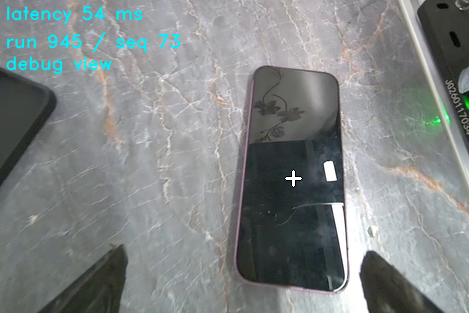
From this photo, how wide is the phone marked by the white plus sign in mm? 76 millimeters
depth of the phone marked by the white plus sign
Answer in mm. 169 millimeters
